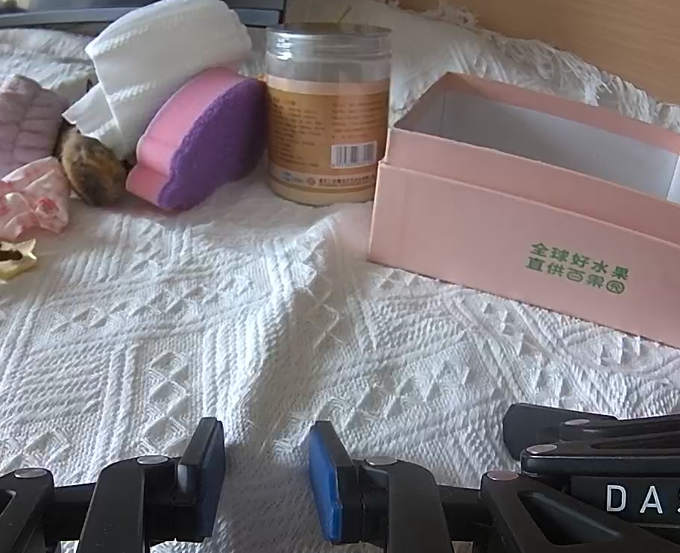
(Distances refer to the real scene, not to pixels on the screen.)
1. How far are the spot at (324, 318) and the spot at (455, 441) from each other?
7.7 cm
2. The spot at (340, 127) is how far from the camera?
30.7 cm
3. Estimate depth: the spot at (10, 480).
7.7 cm
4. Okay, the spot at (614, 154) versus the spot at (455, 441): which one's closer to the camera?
The spot at (455, 441)
